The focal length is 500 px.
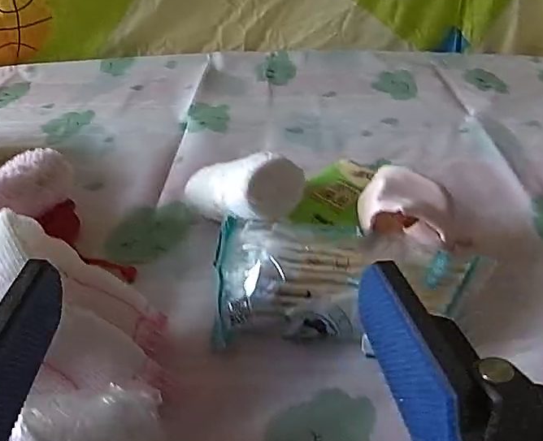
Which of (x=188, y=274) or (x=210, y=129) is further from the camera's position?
(x=210, y=129)

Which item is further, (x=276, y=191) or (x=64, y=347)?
(x=276, y=191)

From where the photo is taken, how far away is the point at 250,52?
51.1 cm

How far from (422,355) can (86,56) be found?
21.28 inches

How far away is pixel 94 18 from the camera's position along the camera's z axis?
488 mm

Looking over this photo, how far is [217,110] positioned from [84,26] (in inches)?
8.57

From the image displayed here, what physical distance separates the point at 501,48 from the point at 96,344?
1.723 feet

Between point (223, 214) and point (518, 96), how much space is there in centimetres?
32.4

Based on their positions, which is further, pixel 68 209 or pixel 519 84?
pixel 519 84

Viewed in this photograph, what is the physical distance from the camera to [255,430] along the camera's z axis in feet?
0.61

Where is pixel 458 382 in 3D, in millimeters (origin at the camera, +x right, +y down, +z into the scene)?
(32, 28, 77)

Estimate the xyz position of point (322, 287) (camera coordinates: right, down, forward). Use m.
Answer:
(0.021, 0.028, 0.205)

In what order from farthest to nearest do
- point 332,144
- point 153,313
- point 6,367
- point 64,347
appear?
point 332,144
point 153,313
point 64,347
point 6,367

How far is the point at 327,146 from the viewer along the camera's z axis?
1.170 feet

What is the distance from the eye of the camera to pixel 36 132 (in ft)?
1.29

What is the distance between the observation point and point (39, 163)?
24.5 centimetres

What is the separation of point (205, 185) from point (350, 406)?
0.453 feet

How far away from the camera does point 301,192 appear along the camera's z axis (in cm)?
23.9

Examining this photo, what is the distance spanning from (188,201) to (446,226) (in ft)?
0.49

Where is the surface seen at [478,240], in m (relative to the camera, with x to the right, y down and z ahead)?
(0.118, 0.015, 0.268)

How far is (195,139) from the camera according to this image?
1.210 feet

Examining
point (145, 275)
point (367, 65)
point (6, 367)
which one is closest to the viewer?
point (6, 367)

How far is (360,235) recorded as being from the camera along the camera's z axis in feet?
0.71
